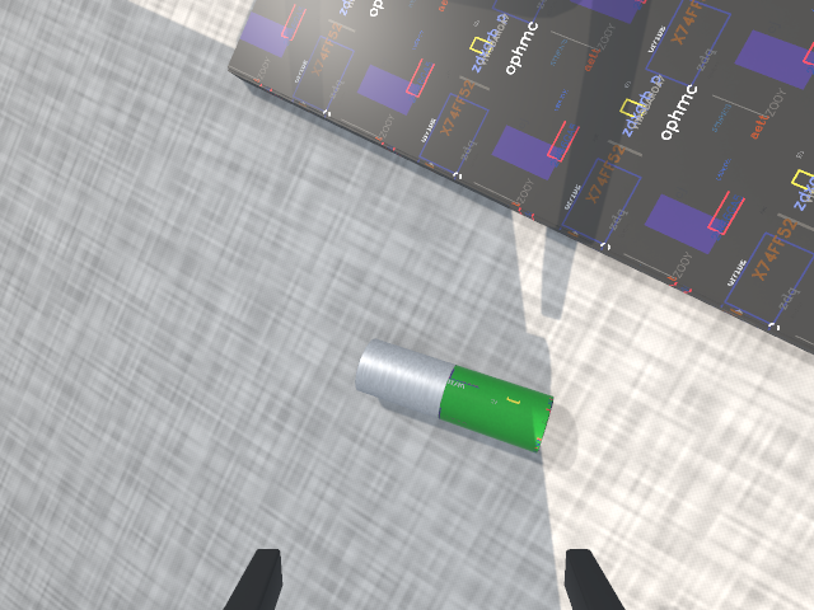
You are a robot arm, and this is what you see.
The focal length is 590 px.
Determine the vertical component, in the gripper camera image, of the battery's offset from the gripper's pointing line. Report lengths in cm. Just the number. Count up as positive.
+2.9

How deep is the battery relative to the fingertips, in the gripper's pointing direction? Report lengths in cm. Just the number.
5.3

depth from camera for the spot at pixel (171,37)
Report lengths in cm. Just the number.
25.9

